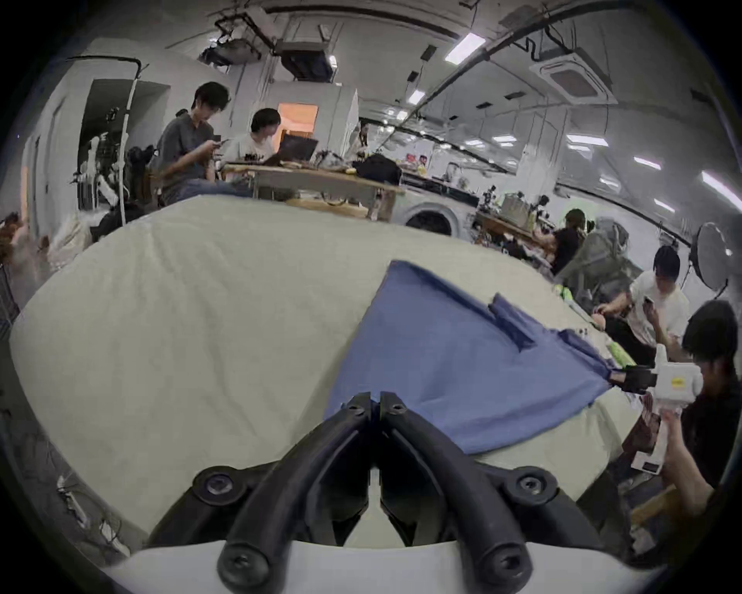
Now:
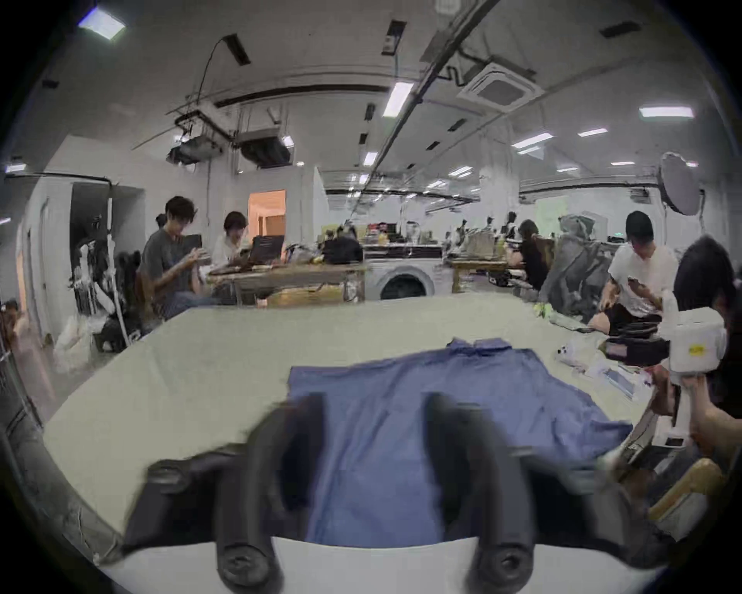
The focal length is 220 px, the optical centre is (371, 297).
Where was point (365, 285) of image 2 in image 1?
[393, 209]
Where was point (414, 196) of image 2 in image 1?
[449, 148]
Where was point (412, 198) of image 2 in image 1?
[446, 149]
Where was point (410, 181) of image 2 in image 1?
[449, 132]
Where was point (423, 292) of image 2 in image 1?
[449, 234]
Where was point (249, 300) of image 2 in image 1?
[267, 196]
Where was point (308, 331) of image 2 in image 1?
[336, 234]
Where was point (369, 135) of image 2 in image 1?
[420, 75]
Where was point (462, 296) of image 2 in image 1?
[488, 251]
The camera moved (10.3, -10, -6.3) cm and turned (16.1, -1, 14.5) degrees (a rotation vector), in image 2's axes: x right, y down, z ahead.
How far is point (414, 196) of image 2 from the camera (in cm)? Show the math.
In image 1: (449, 148)
Lens distortion: too large to triangulate
Depth by eye ~ 821.9 cm
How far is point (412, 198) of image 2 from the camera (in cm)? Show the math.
In image 1: (446, 149)
Lens distortion: too large to triangulate
Depth by eye ~ 821.6 cm
